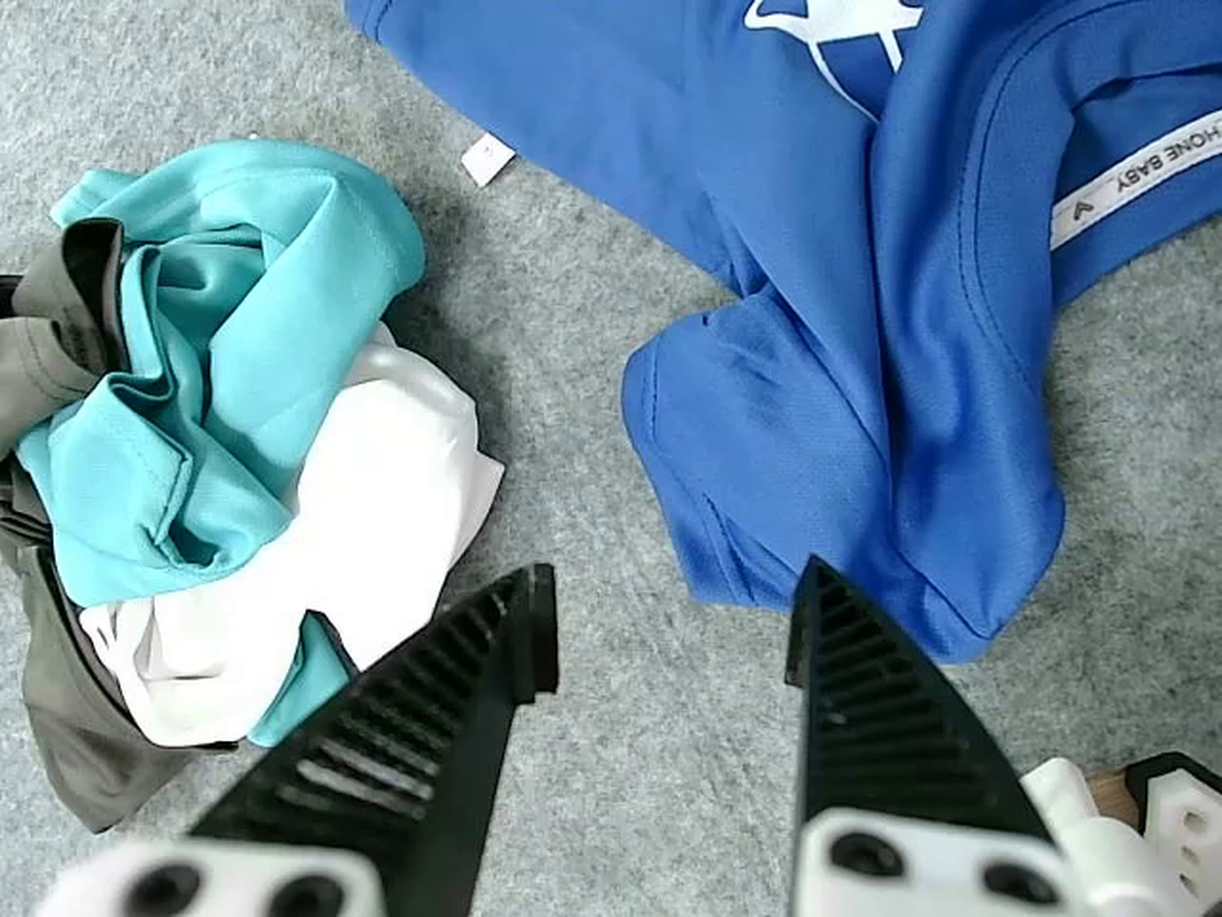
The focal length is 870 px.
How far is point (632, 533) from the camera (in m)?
0.317
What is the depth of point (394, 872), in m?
0.078
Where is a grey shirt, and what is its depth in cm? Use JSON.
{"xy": [60, 705], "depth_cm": 37.5}
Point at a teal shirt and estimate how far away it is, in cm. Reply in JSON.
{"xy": [230, 325], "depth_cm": 31.6}
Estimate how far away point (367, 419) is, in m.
0.325
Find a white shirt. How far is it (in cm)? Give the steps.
Pixel: (361, 533)
Edges: (149, 719), (474, 404)
Size in pixels = √((474 - 149)² + (719 - 404)²) = 453 px
Actual size ≈ 18.5 cm
Distance = focal length · actual size / size in pixels = 870 · 18.5 / 453 = 35.5 cm
